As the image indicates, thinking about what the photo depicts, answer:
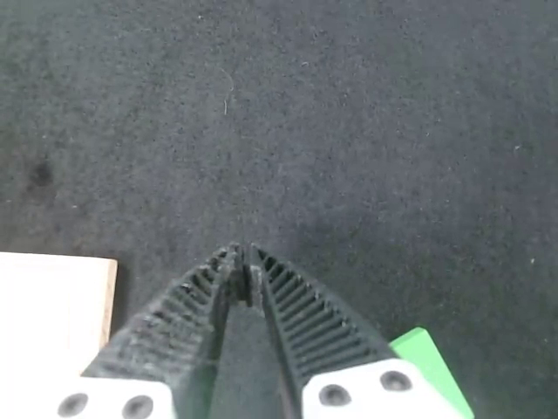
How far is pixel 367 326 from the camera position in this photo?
92 mm

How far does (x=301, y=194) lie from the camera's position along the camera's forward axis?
16.6 cm

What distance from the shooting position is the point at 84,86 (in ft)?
0.563

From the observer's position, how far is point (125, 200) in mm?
163

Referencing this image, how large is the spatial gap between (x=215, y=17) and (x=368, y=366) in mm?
160

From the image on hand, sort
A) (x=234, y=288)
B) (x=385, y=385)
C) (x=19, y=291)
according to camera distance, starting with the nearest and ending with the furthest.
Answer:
(x=385, y=385) < (x=234, y=288) < (x=19, y=291)

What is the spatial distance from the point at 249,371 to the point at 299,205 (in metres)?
0.068

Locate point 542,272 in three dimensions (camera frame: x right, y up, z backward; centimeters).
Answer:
(11.0, -2.8, -16.2)

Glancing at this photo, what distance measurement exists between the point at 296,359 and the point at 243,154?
0.101 m

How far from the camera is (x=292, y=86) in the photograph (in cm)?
17.4

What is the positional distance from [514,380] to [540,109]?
0.115 metres

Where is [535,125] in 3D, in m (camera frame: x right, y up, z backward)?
(0.115, 0.034, -0.174)

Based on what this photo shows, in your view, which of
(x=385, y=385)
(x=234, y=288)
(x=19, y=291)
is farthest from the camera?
(x=19, y=291)

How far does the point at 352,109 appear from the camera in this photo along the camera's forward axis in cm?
17.3

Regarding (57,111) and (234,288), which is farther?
(57,111)

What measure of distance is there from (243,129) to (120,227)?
65mm

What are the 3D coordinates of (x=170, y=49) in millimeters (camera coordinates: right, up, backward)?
(-46, 68, -176)

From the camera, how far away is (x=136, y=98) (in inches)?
6.75

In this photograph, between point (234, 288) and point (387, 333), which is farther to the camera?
point (387, 333)

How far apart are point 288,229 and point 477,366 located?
91 mm

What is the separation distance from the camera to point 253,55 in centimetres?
17.7

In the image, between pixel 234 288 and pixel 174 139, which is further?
pixel 174 139

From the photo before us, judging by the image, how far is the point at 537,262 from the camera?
16.3cm
